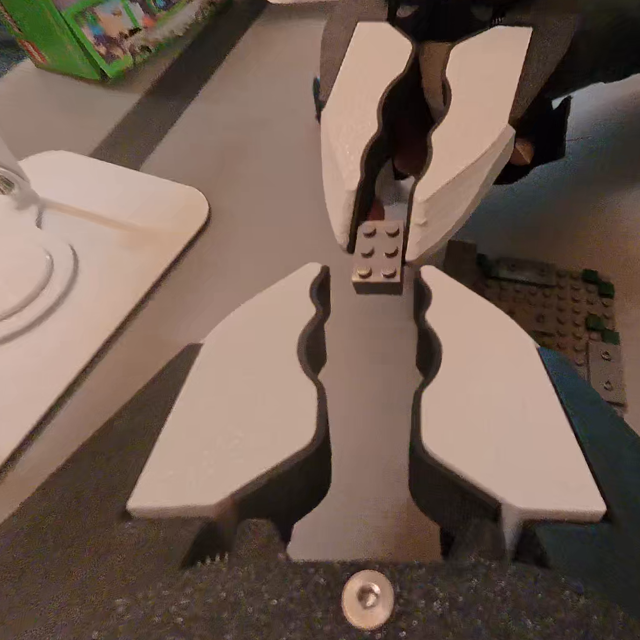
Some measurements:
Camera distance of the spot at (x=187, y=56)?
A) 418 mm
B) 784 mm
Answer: A
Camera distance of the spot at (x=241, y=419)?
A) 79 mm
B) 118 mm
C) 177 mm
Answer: A
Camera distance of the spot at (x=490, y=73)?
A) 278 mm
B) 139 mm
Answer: B
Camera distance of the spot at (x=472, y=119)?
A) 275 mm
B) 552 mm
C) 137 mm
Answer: C
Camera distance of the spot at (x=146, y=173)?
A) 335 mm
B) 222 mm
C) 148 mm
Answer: A
